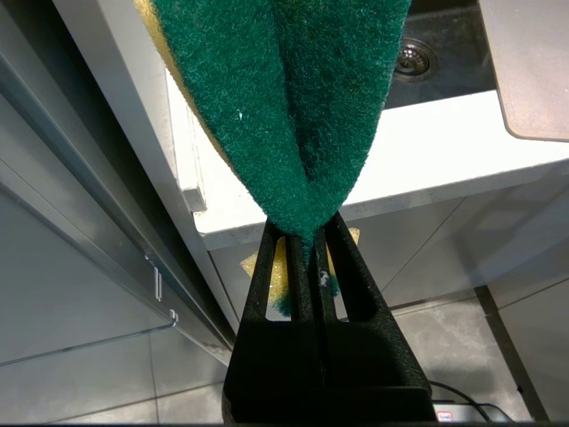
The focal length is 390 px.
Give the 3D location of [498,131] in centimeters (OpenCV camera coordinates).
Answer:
(22.1, -8.5, 40.5)

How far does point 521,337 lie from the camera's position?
1.01 m

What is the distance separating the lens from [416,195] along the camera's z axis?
389mm

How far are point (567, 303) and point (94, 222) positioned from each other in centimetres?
95.1

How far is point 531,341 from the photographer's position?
970 millimetres

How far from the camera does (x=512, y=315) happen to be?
101.8 centimetres

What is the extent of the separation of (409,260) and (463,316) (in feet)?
2.16

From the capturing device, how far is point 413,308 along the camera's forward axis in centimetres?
118.2

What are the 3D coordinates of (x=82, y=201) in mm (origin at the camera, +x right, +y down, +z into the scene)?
(-126, -7, 236)

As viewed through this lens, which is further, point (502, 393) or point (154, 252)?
point (502, 393)

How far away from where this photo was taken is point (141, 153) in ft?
0.84

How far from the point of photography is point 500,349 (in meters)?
1.11

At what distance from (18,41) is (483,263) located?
34.29 inches

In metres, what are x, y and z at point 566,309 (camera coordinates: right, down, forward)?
(0.608, 0.207, 0.838)

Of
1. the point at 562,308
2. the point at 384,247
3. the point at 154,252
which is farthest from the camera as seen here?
the point at 562,308

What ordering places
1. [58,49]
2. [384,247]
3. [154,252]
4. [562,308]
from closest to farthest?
[58,49] < [154,252] < [384,247] < [562,308]

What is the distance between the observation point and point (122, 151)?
10.72 inches

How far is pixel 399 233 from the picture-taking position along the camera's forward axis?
0.53 m

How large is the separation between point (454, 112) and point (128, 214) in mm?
341

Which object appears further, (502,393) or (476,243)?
(502,393)

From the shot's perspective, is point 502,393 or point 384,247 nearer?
point 384,247

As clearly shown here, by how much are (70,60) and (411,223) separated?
0.42 m

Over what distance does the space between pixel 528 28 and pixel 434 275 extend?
19.71 inches
